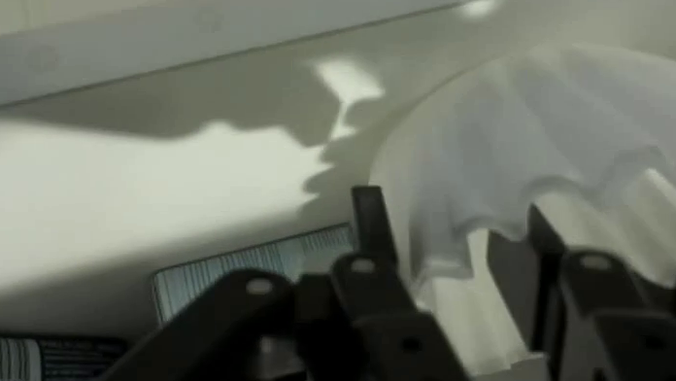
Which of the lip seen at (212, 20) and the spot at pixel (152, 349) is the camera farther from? the lip seen at (212, 20)
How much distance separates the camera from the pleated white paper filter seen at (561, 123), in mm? 166 mm
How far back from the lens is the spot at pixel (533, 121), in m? 0.170 m
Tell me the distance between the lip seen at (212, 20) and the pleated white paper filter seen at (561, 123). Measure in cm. 8.4 cm
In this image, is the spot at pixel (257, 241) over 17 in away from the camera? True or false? false
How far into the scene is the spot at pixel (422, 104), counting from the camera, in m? 0.199 m
